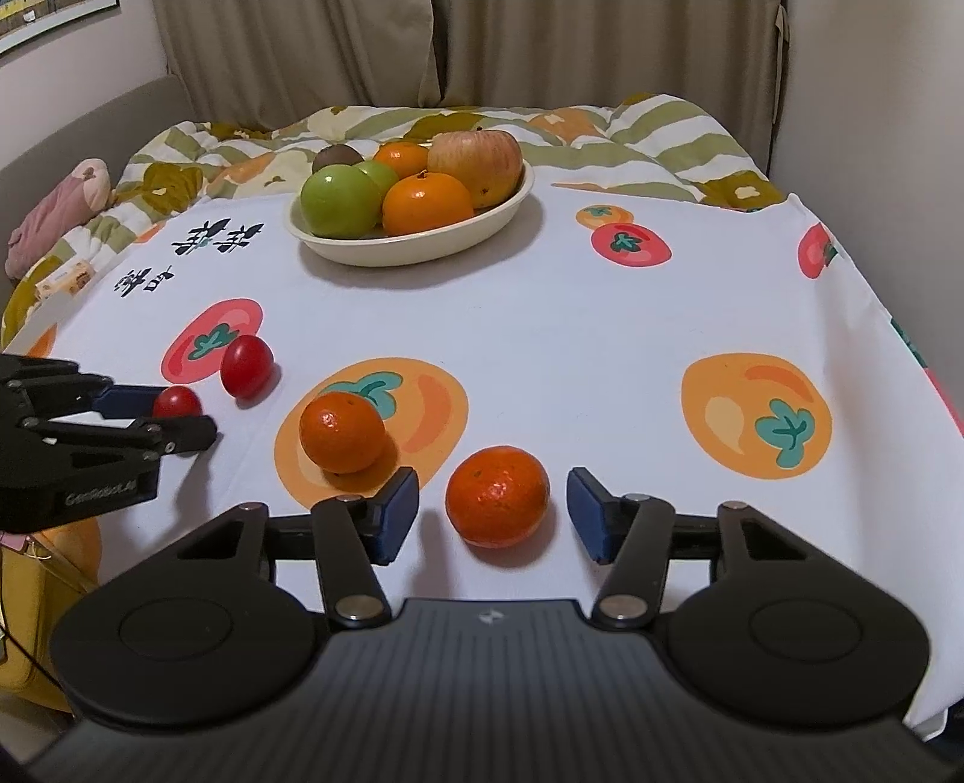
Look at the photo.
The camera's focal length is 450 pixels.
Treated as a south-up map, would the mandarin at (x=497, y=496) lie to the south of the tomato at (x=246, y=362)?
No.
For an observer way out past the mandarin at (x=497, y=496) and the tomato at (x=246, y=362), facing the camera, which would be the background object, the tomato at (x=246, y=362) or the mandarin at (x=497, y=496)?
The mandarin.
If a hook dragged the tomato at (x=246, y=362) horizontally until it reached the nearer side edge of the picture, would it move right or left?
Left.
